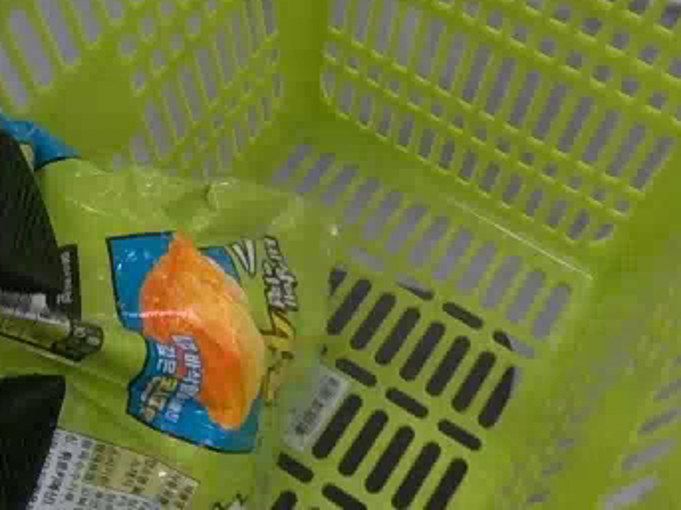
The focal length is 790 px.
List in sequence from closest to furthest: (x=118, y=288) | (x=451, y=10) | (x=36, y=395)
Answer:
(x=36, y=395) < (x=118, y=288) < (x=451, y=10)

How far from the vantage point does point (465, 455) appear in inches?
13.48

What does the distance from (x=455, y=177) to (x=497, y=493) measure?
6.30 inches

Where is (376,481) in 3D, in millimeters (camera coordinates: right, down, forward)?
(16, 100, 338)

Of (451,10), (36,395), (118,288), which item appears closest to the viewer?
(36,395)

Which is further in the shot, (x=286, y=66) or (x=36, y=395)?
(x=286, y=66)

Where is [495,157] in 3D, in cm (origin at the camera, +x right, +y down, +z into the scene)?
(7.4, -4.6, 38.3)

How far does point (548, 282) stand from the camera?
38.5 cm

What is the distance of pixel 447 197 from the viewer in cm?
41.1

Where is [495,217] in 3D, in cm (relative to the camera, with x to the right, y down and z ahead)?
(7.8, -1.9, 40.2)

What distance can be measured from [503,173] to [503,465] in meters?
0.140

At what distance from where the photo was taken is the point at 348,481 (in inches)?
13.28

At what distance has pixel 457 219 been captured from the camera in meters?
0.406

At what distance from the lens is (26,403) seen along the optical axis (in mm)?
150

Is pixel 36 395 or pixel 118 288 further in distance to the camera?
pixel 118 288

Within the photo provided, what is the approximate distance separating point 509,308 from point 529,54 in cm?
11.8

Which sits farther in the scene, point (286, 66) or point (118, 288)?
point (286, 66)

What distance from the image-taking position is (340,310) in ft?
1.247

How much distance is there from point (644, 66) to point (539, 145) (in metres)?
0.065

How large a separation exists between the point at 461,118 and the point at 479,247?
6.5 centimetres

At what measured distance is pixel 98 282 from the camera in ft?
0.679

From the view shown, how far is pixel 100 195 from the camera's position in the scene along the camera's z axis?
0.726 ft

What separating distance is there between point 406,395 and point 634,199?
13.4cm
